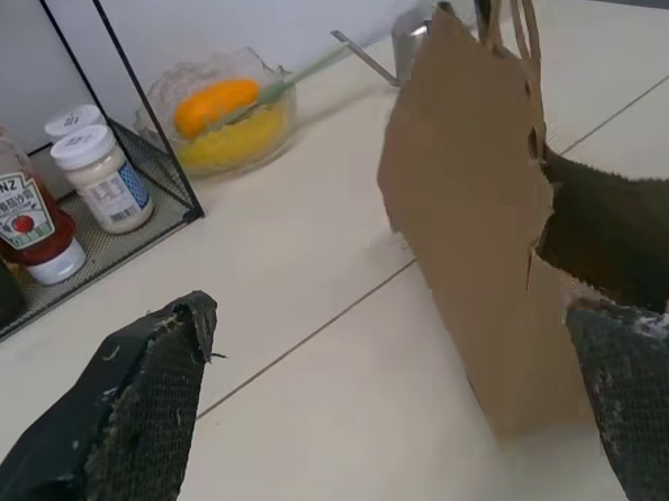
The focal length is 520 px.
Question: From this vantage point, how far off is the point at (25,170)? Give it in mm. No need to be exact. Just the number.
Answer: 452

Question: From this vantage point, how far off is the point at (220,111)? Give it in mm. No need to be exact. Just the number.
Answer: 596

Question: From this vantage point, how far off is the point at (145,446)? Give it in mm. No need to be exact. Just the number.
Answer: 70

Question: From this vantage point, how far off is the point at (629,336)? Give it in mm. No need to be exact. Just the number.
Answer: 78

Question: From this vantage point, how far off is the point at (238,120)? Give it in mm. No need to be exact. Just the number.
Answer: 565

